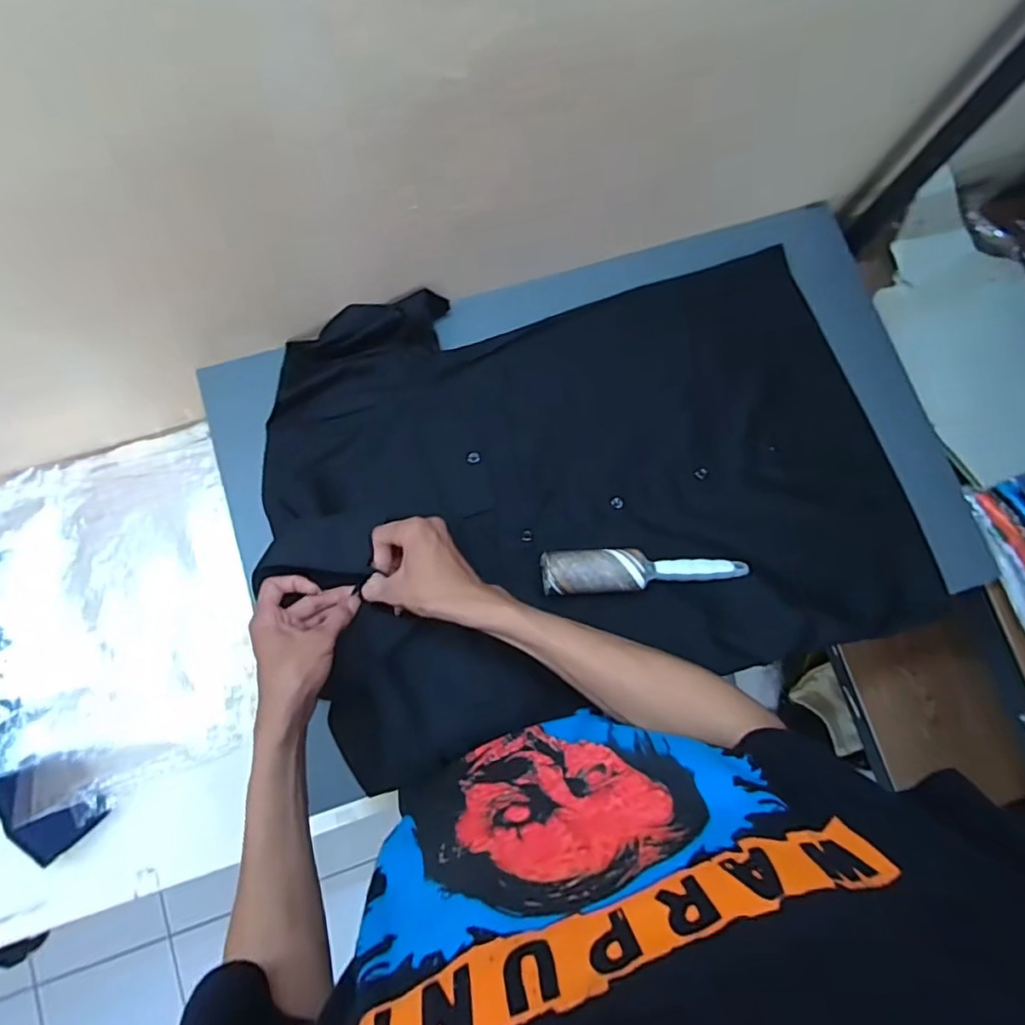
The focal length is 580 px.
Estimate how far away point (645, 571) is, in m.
0.599
